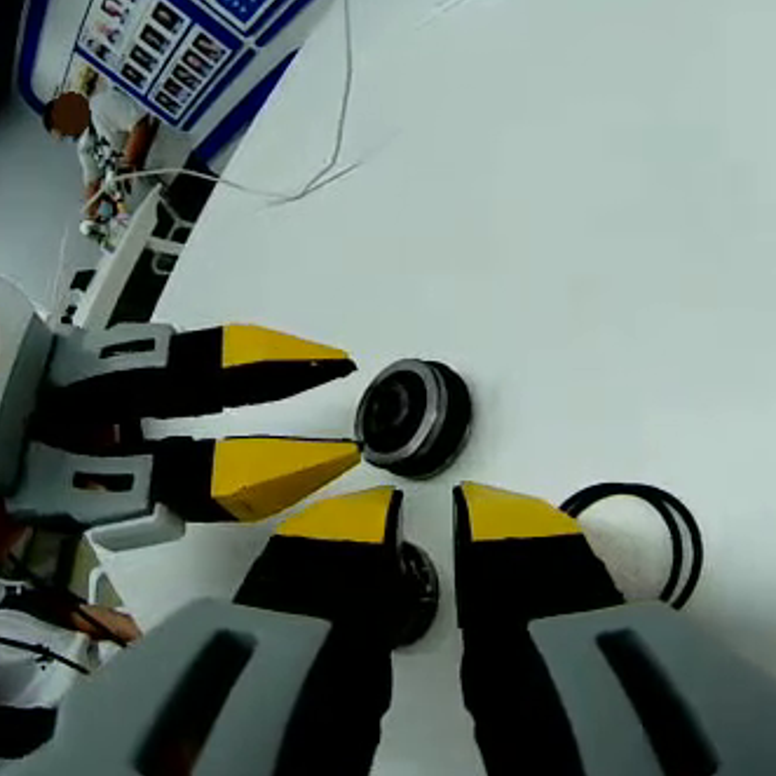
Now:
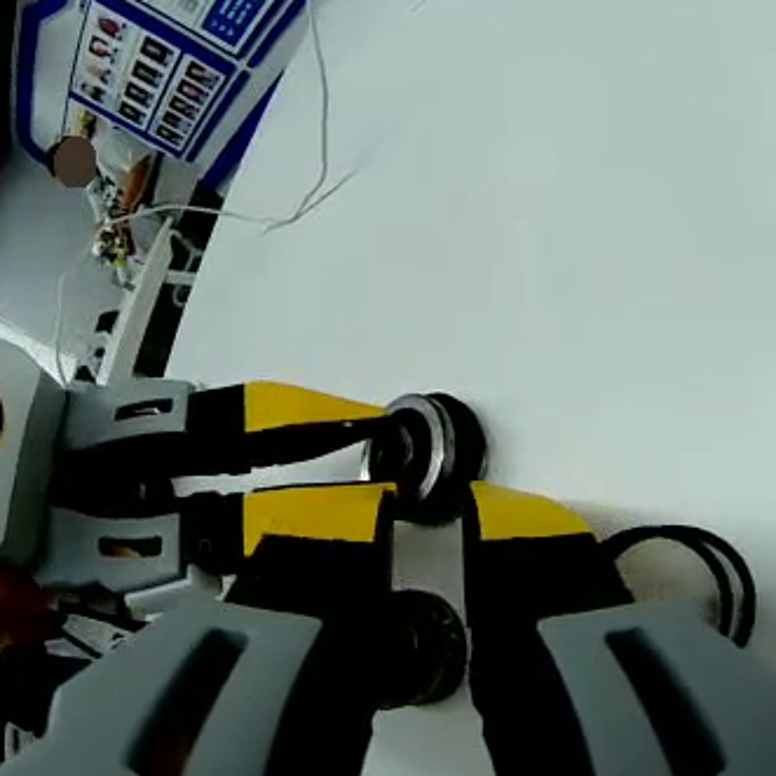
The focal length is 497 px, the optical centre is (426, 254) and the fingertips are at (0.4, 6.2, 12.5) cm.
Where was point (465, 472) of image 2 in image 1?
[452, 432]
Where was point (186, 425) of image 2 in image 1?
[167, 361]
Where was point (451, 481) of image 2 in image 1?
[438, 439]
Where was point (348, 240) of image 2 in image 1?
[355, 220]
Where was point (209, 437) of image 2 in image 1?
[189, 375]
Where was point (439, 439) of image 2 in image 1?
[433, 400]
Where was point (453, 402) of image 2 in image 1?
[447, 369]
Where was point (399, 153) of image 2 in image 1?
[414, 146]
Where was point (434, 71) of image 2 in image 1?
[455, 75]
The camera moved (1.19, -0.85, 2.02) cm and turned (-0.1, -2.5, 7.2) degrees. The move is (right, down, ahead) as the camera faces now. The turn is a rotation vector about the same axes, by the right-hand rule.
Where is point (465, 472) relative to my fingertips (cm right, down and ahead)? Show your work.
Same point in image 1: (452, 432)
Lens distortion: too large to triangulate
Depth ~ 13.6 cm
Right of the camera ~ 1.1 cm
Down from the camera ~ 6.4 cm
From the fingertips = (right, down, depth) - fingertips = (1.1, 6.4, 13.6) - (0.4, 6.2, 12.5) = (0.7, 0.2, 1.1) cm
Would the fingertips close on that exact spot? maybe
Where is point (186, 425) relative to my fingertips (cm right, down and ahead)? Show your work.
Same point in image 1: (167, 361)
Lens distortion: too large to triangulate
Depth ~ 14.7 cm
Right of the camera ~ -8.1 cm
Down from the camera ~ 5.8 cm
From the fingertips = (right, down, depth) - fingertips = (-8.1, 5.8, 14.7) - (0.4, 6.2, 12.5) = (-8.5, -0.4, 2.2) cm
Would the fingertips close on that exact spot? no
